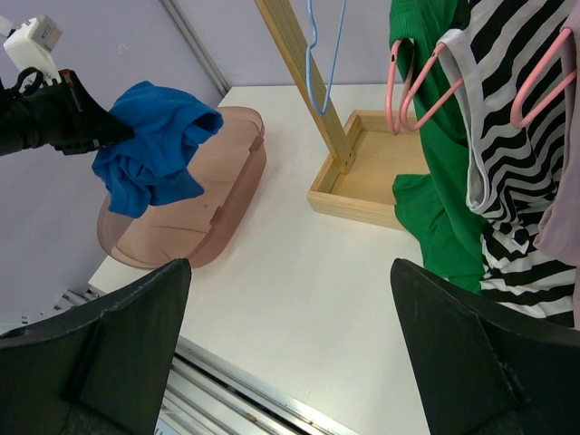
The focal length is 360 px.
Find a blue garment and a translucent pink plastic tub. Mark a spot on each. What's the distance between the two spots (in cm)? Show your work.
Blue garment: pixel (141, 169), depth ≈ 53.3 cm
Translucent pink plastic tub: pixel (194, 228), depth ≈ 81.2 cm
Offset across the image ≈ 9.5 cm
Depth offset = 81.2 − 53.3 = 27.9 cm
Total distance = √(offset across the image² + depth offset²) = √(9.5² + 27.9²) = 29.5 cm
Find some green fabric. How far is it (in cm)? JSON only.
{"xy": [431, 208], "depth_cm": 55.6}
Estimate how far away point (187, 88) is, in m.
1.033
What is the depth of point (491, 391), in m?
0.076
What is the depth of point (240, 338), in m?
0.616
